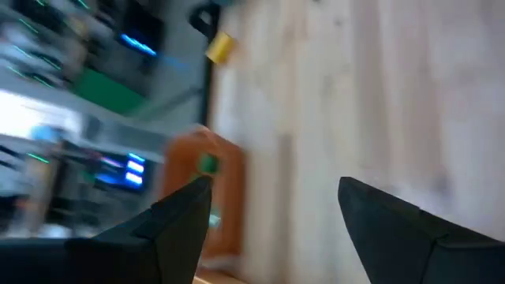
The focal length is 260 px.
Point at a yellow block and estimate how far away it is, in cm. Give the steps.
Position in the image: (222, 46)
Edge pixels: (213, 61), (228, 35)
Apparent size = √((228 - 213)² + (61 - 35)²) = 30 px
Real size ≈ 6.3 cm
Depth = focal length × real size / apparent size = 260 × 6.3 / 30 = 54.6 cm
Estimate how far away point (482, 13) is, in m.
0.249
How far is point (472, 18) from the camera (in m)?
0.254
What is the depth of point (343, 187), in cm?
10.2
